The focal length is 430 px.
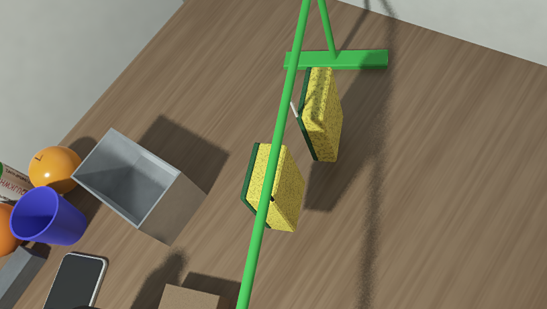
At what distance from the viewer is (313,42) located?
0.698 metres

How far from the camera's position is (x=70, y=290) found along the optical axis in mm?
604

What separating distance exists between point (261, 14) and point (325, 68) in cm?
31.2

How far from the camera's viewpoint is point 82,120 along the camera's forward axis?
0.759 metres

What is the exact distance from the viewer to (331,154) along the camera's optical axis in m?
0.542

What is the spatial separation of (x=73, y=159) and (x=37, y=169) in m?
0.052

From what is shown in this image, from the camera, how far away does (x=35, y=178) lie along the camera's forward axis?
640 mm

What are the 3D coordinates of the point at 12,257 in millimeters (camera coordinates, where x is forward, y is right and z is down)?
(628, -385, 151)

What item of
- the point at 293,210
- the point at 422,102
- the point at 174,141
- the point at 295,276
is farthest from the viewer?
the point at 174,141

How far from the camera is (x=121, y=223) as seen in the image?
0.641 meters

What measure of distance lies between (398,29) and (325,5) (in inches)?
6.43

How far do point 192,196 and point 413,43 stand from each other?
39.9cm

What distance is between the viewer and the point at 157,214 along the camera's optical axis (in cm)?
54.7

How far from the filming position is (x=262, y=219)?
14.95 inches

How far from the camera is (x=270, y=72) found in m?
0.695

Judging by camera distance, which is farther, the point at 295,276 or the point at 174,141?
the point at 174,141

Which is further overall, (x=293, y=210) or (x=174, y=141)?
(x=174, y=141)

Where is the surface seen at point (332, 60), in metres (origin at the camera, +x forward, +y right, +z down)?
(0.656, 0.091, -0.145)

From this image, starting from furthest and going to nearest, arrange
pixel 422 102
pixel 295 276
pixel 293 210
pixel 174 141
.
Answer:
pixel 174 141, pixel 422 102, pixel 295 276, pixel 293 210

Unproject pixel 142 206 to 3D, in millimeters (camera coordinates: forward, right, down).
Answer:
(640, -196, 79)

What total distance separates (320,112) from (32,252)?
19.10 inches

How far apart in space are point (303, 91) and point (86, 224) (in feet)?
1.328
